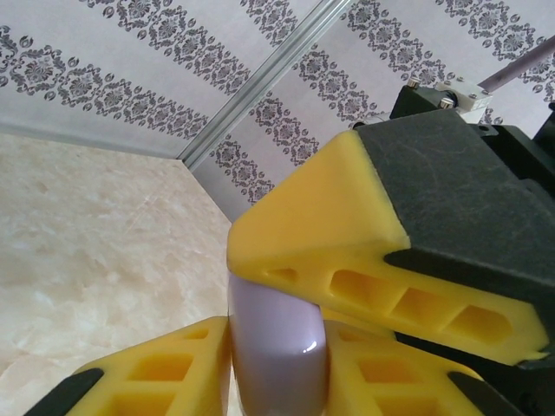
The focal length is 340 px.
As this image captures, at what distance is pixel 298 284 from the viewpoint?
6.9 cm

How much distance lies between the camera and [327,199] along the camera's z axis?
6.6 cm

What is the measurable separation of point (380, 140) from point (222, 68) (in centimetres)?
63.0

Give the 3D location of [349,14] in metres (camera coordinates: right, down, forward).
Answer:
(0.158, -0.397, 0.683)

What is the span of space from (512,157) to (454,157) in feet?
0.10

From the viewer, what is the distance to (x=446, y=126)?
7.9 centimetres

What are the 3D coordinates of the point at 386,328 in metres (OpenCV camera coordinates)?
(0.041, 0.043, 0.122)

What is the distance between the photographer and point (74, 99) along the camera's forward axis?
0.47m

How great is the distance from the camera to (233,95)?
739 mm

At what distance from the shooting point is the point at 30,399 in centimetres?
23.2

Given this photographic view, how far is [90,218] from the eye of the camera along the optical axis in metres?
0.40

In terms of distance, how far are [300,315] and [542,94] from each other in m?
0.73

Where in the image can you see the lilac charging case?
(276, 334)

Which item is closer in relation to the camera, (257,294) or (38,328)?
(257,294)

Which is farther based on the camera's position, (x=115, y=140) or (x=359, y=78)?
(x=359, y=78)

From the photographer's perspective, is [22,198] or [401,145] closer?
[401,145]

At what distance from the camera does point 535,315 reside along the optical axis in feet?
0.18

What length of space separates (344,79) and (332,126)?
97 mm
